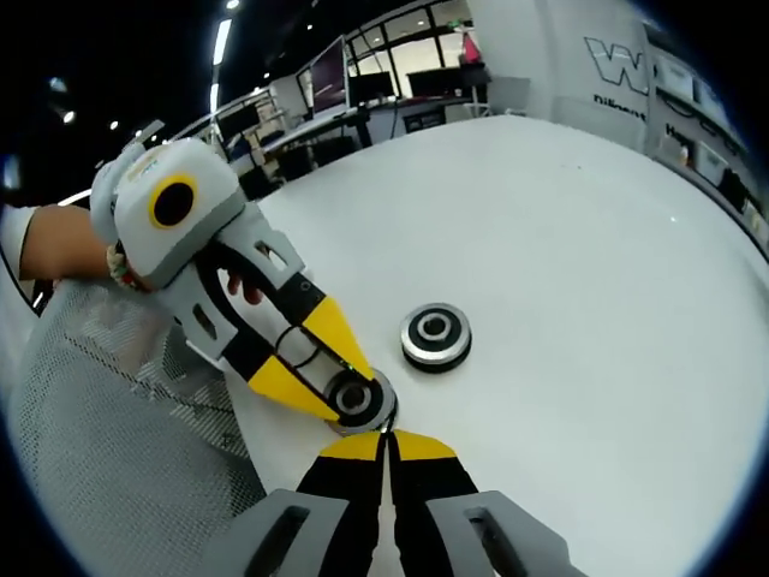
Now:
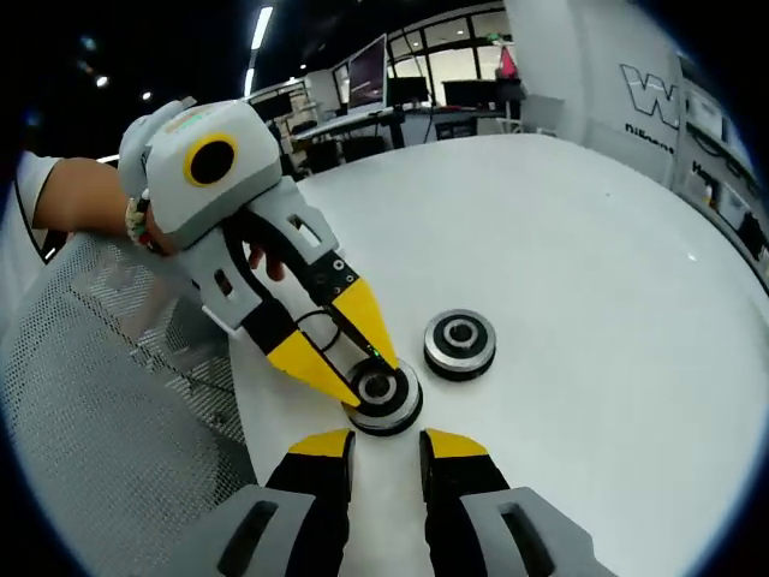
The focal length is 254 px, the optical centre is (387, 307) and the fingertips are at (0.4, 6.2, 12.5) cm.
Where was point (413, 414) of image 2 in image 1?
[390, 418]
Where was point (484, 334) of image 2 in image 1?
[458, 325]
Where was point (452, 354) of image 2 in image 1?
[427, 348]
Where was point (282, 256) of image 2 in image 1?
[254, 282]
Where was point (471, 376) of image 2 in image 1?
[450, 367]
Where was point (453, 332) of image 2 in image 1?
[427, 327]
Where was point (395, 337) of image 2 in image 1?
[367, 346]
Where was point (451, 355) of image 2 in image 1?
[426, 349]
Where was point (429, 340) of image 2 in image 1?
[405, 337]
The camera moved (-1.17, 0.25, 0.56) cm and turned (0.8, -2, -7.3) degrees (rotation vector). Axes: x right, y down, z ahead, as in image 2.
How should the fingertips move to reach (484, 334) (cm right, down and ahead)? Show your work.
Same point in image 1: (458, 325)
Lens distortion: too large to triangulate
Estimated depth ≈ 13.6 cm
Right of the camera ≈ 5.5 cm
Down from the camera ≈ 1.6 cm
From the fingertips = (right, down, depth) − fingertips = (5.5, 1.6, 13.6) − (0.4, 6.2, 12.5) = (5.1, -4.6, 1.1) cm
Between the fingers? no
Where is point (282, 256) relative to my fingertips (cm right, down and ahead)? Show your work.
Same point in image 1: (254, 282)
Lens distortion: too large to triangulate
Estimated depth ≈ 13.1 cm
Right of the camera ≈ -5.8 cm
Down from the camera ≈ -2.8 cm
From the fingertips = (right, down, depth) − fingertips = (-5.8, -2.8, 13.1) − (0.4, 6.2, 12.5) = (-6.2, -9.0, 0.6) cm
Between the fingers? no
